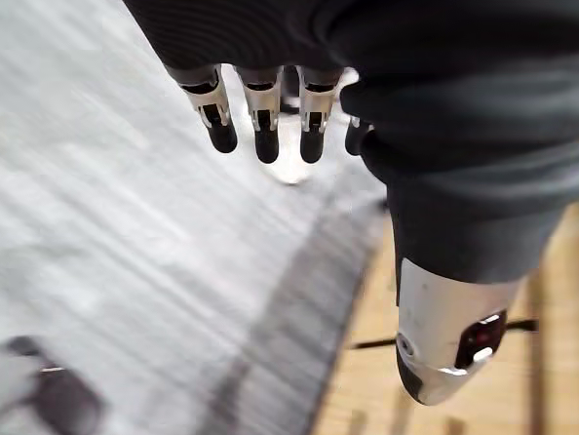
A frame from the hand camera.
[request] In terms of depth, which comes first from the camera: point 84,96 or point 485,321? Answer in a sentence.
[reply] Of point 84,96 and point 485,321, the one in front from the camera's view is point 485,321.
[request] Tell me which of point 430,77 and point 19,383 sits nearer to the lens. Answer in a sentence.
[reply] In the comparison between point 430,77 and point 19,383, the closer to the camera is point 430,77.
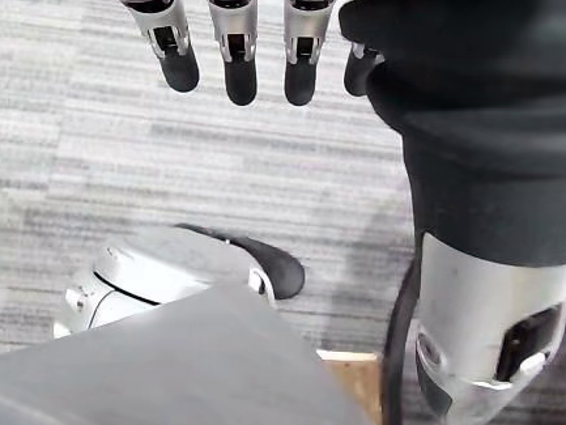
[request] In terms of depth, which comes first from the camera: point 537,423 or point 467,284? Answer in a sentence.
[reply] Of point 537,423 and point 467,284, the one in front from the camera's view is point 467,284.
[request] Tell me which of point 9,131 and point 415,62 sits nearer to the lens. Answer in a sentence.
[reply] In the comparison between point 9,131 and point 415,62, the closer to the camera is point 415,62.
